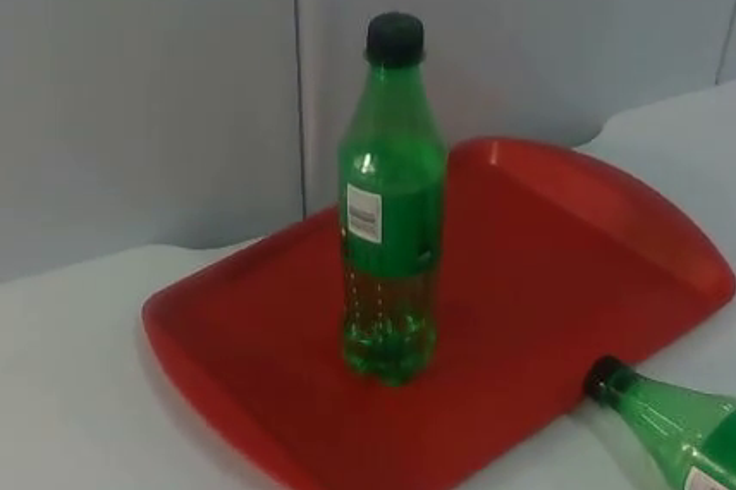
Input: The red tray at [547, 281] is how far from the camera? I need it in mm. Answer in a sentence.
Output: Measured from the camera, the red tray at [547, 281] is 760 mm away.
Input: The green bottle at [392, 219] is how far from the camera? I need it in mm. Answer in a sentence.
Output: Measured from the camera, the green bottle at [392, 219] is 588 mm away.
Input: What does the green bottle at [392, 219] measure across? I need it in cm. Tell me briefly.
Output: The green bottle at [392, 219] is approximately 5.9 cm in width.
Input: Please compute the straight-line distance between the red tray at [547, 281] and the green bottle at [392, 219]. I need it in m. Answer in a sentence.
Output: The Euclidean distance from the red tray at [547, 281] to the green bottle at [392, 219] measures 0.215 m.
